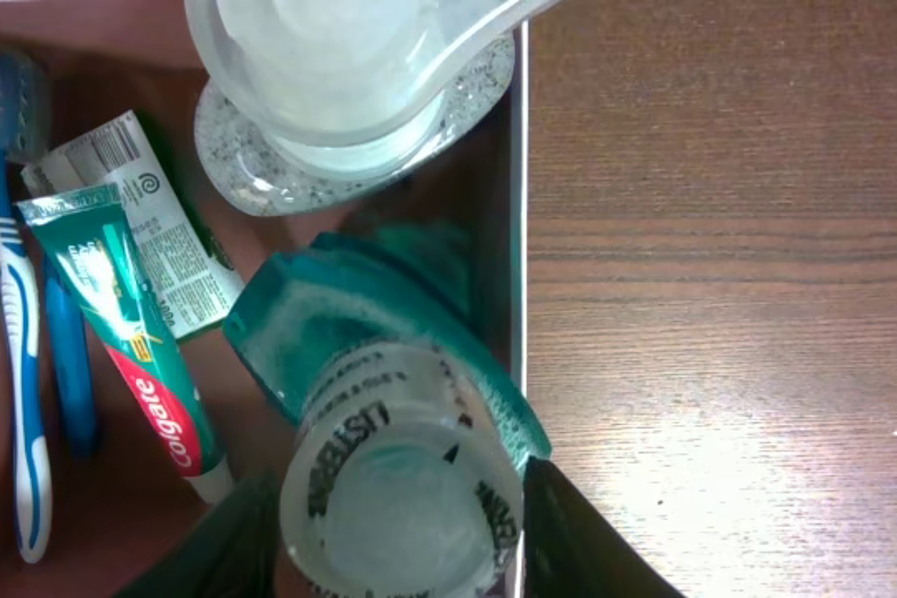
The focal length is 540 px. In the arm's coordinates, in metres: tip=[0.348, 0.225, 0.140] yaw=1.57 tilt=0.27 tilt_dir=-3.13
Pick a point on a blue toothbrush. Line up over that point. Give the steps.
Blue toothbrush: at (4, 110)
Going straight down, the gripper lands at: (379, 495)
Error right in the picture ~ -0.130 m
Error up in the picture ~ 0.084 m
Picture right, in the arm's axes = (cos(yaw), sin(yaw)) = (cos(1.57), sin(1.57)) = (0.001, 1.000)
Picture up, in the arm's axes = (-sin(yaw), cos(yaw)) = (-1.000, 0.001)
Move = error right * picture right + error up * picture up = -0.130 * (0.001, 1.000) + 0.084 * (-1.000, 0.001) = (-0.084, -0.130) m
New position = tip + move = (0.348, 0.225) + (-0.084, -0.130) = (0.264, 0.095) m
Length of the move = sqrt((-0.084)**2 + (-0.130)**2) = 0.155 m
Lined up already (within 0.02 m)? 0.155 >= 0.02, so no
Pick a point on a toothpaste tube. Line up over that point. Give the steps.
Toothpaste tube: at (77, 221)
Going straight down, the gripper lands at: (379, 495)
Error right in the picture ~ -0.102 m
Error up in the picture ~ 0.046 m
Picture right, in the arm's axes = (cos(yaw), sin(yaw)) = (cos(1.57), sin(1.57)) = (0.001, 1.000)
Picture up, in the arm's axes = (-sin(yaw), cos(yaw)) = (-1.000, 0.001)
Move = error right * picture right + error up * picture up = -0.102 * (0.001, 1.000) + 0.046 * (-1.000, 0.001) = (-0.046, -0.102) m
New position = tip + move = (0.348, 0.225) + (-0.046, -0.102) = (0.302, 0.123) m
Length of the move = sqrt((-0.046)**2 + (-0.102)**2) = 0.112 m
Lined up already (within 0.02 m)? 0.112 >= 0.02, so no
